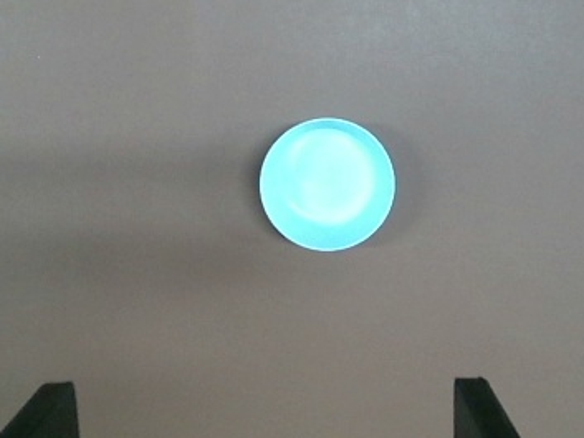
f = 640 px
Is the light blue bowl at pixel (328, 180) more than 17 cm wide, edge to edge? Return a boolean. False
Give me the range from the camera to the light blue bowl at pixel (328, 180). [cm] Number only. 60.5
